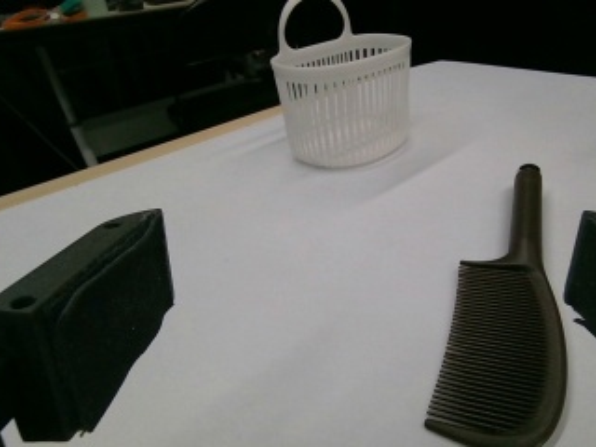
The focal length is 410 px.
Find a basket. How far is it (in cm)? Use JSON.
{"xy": [341, 77], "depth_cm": 31.9}
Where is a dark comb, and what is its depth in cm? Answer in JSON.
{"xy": [498, 399], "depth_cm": 16.6}
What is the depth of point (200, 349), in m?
0.208
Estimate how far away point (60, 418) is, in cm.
6.0
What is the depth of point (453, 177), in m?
0.344
